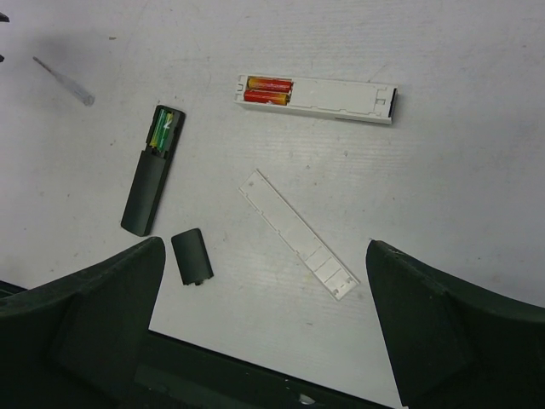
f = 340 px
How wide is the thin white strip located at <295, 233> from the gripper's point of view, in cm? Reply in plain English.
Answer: Best guess: 2.8 cm.
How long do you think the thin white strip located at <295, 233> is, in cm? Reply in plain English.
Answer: Best guess, 14.6 cm.
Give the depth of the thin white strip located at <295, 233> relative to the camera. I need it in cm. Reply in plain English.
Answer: Depth: 32.7 cm.
